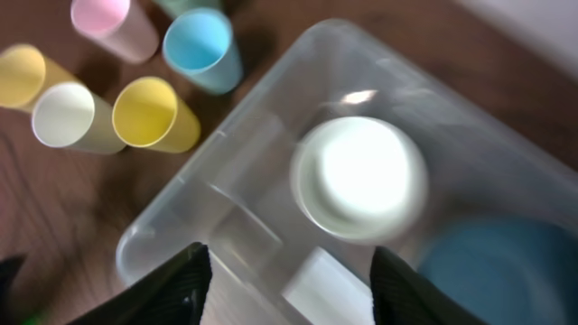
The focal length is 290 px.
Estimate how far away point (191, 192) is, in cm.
25.1
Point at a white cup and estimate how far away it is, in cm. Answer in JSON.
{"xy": [73, 113], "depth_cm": 36.0}
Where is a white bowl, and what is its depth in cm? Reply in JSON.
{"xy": [358, 166], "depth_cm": 31.6}
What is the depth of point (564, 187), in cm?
23.1
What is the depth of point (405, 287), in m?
0.067
